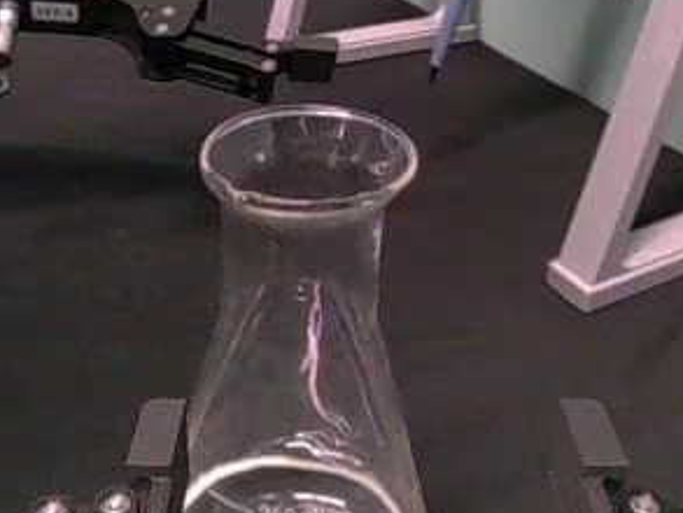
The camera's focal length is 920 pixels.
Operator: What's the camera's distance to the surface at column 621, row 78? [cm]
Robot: About 55.3 cm
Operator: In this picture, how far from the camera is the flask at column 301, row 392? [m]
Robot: About 0.194 m
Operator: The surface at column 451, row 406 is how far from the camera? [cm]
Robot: About 34.3 cm
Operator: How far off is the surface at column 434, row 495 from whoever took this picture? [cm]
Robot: About 30.9 cm
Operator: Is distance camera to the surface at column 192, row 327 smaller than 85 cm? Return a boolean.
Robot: True
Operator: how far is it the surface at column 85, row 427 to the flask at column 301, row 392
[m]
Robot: About 0.154 m
